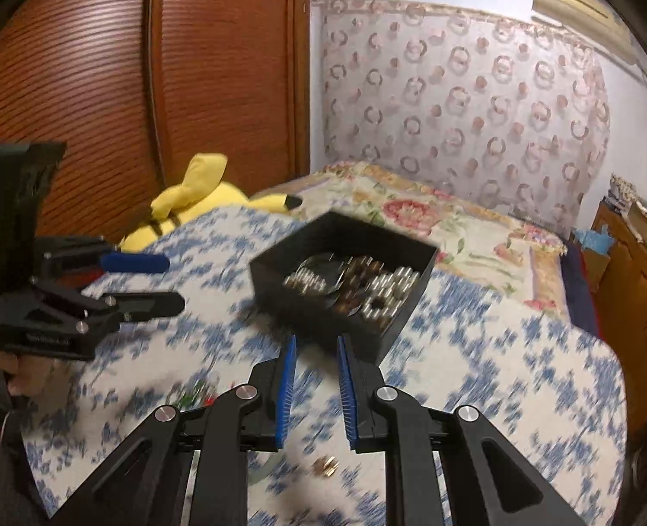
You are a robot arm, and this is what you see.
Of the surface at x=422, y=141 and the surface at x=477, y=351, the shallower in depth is the surface at x=477, y=351.
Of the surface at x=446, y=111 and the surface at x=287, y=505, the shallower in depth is the surface at x=287, y=505.
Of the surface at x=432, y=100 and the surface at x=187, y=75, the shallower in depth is the surface at x=187, y=75.
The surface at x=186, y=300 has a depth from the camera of two hundred sixty-two millimetres.
